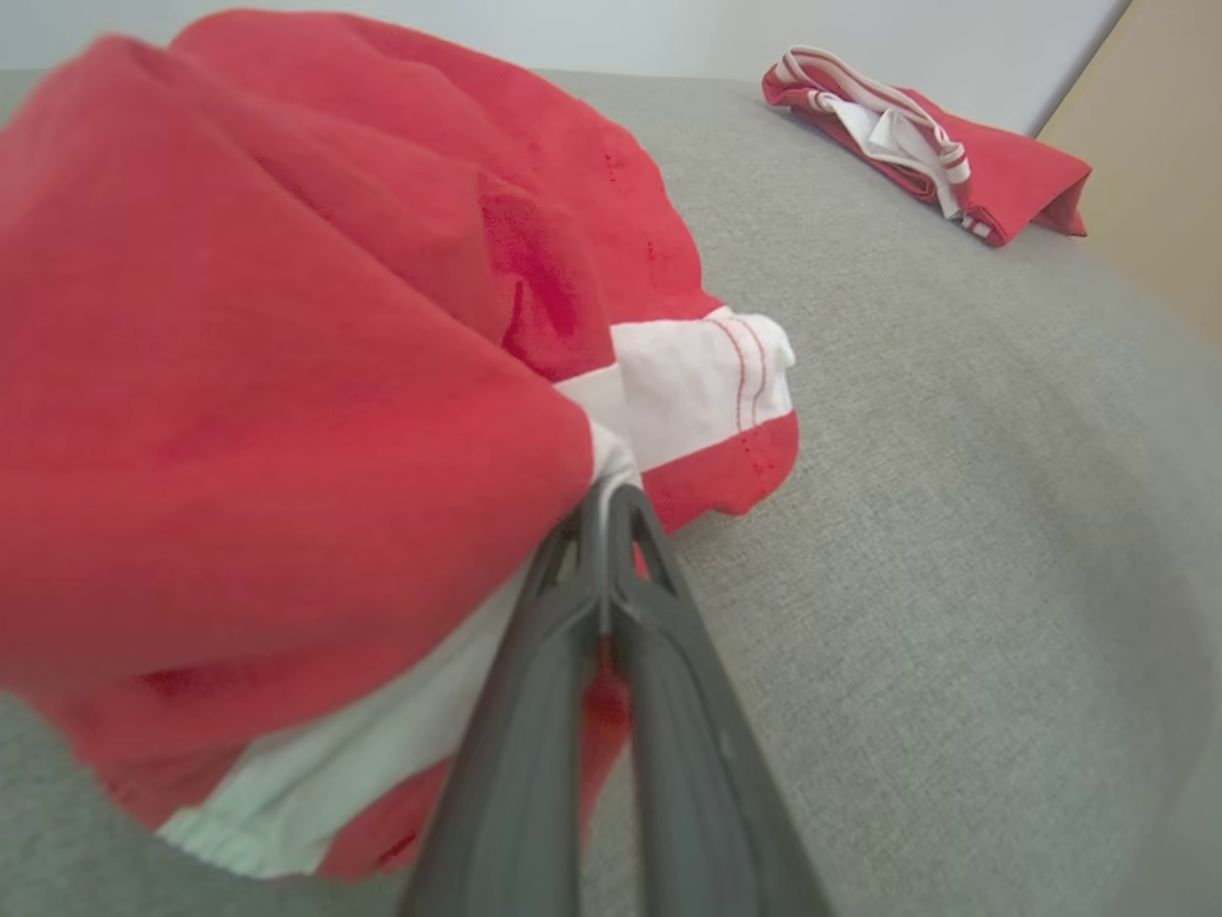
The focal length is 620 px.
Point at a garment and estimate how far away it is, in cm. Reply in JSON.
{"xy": [993, 176], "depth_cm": 36.1}
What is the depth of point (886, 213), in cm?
35.1
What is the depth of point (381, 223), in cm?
9.7
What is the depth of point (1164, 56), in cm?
86.8
